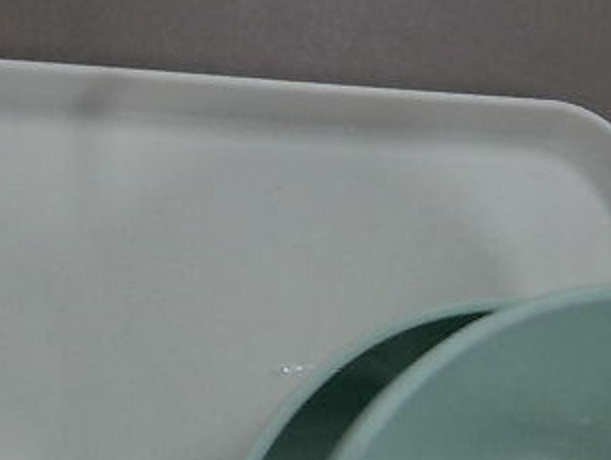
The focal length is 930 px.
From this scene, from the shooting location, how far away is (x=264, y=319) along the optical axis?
0.829 ft

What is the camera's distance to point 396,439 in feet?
0.65

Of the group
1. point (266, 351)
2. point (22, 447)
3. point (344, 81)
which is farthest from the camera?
point (344, 81)

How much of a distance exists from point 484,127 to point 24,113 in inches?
5.21

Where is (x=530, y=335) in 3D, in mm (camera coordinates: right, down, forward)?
(45, 21, 193)

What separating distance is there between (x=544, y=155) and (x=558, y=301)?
10.6 cm

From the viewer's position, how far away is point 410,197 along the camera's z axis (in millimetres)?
271

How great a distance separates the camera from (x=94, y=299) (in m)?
0.24

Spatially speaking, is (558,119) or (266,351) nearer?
(266,351)

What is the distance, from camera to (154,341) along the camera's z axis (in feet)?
0.80

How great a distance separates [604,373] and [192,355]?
0.10 metres

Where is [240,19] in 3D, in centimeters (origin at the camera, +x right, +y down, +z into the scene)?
(-1.9, -6.1, 26.5)

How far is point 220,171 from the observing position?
255mm

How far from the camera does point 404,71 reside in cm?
27.9

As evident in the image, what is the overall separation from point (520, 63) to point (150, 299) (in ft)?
0.45

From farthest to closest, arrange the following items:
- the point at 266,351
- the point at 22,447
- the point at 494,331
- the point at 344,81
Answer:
the point at 344,81
the point at 266,351
the point at 22,447
the point at 494,331

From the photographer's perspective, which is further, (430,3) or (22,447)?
(430,3)

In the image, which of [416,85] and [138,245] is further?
[416,85]

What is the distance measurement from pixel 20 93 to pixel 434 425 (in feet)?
0.44

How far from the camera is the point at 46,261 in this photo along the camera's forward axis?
0.24 m

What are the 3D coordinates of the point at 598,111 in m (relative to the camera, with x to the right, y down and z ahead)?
(0.090, -0.037, 0.298)

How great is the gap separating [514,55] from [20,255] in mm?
160

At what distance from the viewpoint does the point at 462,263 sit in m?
0.27
